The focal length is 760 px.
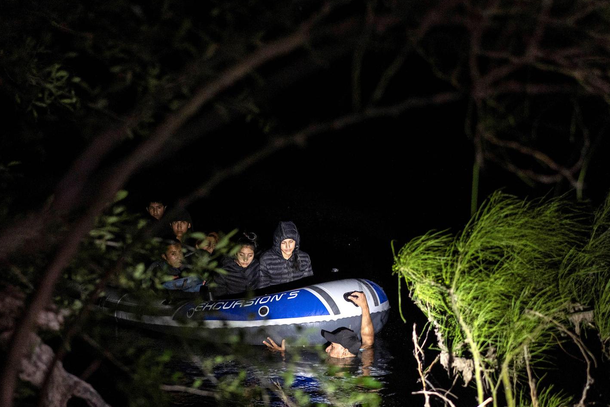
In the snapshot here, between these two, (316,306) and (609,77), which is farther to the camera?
(316,306)

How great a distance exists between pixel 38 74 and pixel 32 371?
1.66 m

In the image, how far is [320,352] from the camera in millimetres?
3068

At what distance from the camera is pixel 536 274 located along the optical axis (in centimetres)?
452

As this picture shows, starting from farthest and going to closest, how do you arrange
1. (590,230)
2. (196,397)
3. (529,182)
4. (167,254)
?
(196,397)
(590,230)
(167,254)
(529,182)

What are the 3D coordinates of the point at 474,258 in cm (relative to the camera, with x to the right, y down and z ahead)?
(118, 38, 533)

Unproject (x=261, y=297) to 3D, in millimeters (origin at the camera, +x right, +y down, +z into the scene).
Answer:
(-601, 1296, 10479)

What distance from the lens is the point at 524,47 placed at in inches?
84.3

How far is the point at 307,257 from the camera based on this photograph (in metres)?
11.7

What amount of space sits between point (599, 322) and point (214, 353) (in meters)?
7.05

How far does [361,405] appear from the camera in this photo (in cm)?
790

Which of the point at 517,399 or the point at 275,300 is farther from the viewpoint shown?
the point at 275,300

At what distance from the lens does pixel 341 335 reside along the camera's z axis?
32.9ft

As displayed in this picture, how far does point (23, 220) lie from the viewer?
2436 mm

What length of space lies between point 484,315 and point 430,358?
21.8 feet

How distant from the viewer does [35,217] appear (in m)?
2.45

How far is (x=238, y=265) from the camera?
11.2 meters

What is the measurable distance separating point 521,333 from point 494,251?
83 cm

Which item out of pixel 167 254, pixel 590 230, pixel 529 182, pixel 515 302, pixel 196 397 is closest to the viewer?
pixel 529 182

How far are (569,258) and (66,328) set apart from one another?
3225mm

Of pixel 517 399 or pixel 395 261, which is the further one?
pixel 517 399

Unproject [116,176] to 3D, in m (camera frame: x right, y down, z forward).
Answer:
(-0.48, -0.07, 1.94)

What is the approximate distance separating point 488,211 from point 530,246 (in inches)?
13.4
